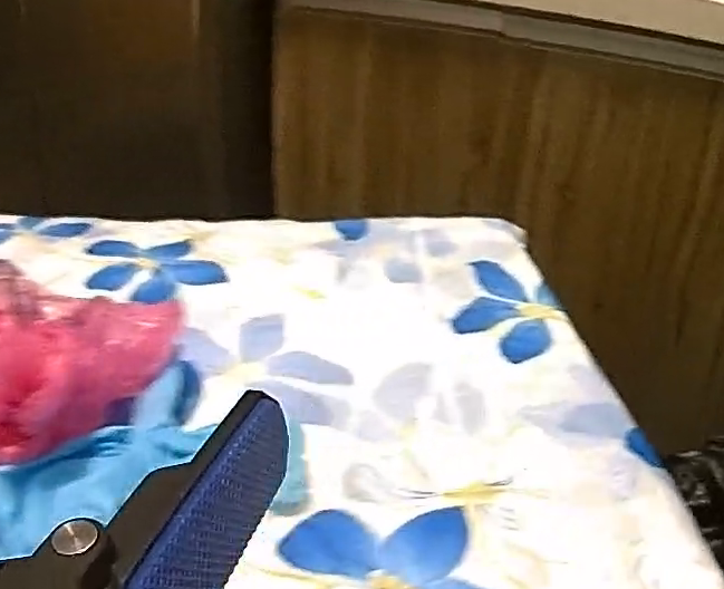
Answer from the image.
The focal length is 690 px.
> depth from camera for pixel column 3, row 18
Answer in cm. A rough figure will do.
91 cm from the camera.
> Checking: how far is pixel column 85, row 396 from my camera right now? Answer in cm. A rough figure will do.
The camera is 25 cm from pixel column 85, row 396.
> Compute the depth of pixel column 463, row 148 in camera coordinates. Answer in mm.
Around 842 mm.
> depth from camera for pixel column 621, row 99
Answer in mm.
It's about 726 mm away.
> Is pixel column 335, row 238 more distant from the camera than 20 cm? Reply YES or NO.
YES
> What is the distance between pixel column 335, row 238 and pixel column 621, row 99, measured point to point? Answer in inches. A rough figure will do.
That's roughly 17 in.
